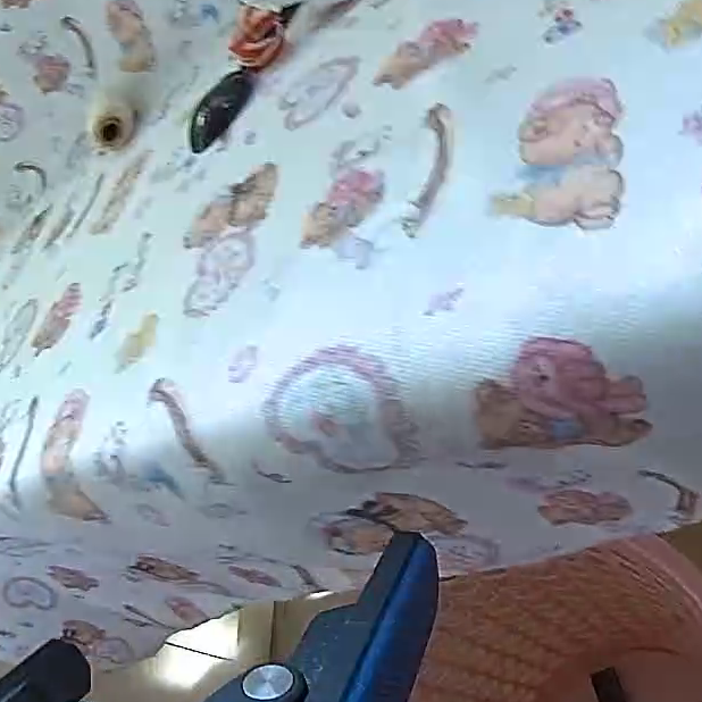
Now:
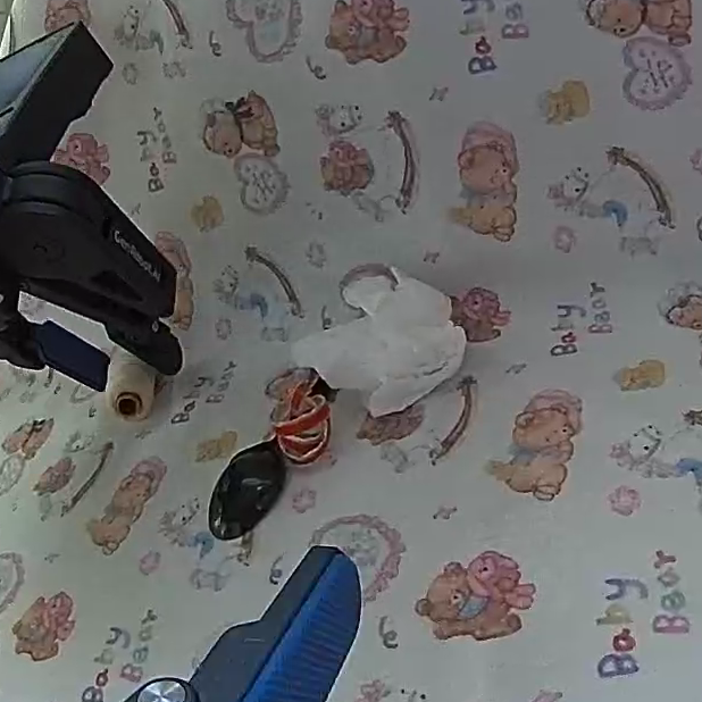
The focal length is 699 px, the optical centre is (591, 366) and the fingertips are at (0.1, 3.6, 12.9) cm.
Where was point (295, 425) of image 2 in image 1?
[249, 33]
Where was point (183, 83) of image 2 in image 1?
out of view
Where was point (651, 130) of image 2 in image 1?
out of view
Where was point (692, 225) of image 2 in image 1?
out of view
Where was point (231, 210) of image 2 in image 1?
out of view
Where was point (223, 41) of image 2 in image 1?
out of view
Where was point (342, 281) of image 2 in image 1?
out of view
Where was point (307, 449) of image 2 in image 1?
[262, 50]
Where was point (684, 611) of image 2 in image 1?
out of view
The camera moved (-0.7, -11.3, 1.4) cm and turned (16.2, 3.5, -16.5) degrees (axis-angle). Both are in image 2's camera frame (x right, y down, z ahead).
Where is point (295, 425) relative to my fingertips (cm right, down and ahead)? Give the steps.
Same point in image 1: (249, 33)
Lens distortion: too large to triangulate
Depth ≈ 22.4 cm
Right of the camera ≈ -10.1 cm
Down from the camera ≈ 2.0 cm
Offset = (right, down, depth) - fingertips = (-10.1, 2.0, 22.4) - (0.1, 3.6, 12.9) = (-10.2, -1.6, 9.5) cm
Between the fingers? no
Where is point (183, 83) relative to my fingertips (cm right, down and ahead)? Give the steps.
Same point in image 1: out of view, so can't triangulate
Depth ≈ 23.8 cm
Right of the camera ≈ -17.0 cm
Down from the camera ≈ -11.8 cm
Offset = (right, down, depth) - fingertips = (-17.0, -11.8, 23.8) - (0.1, 3.6, 12.9) = (-17.1, -15.4, 10.9) cm
Between the fingers? no
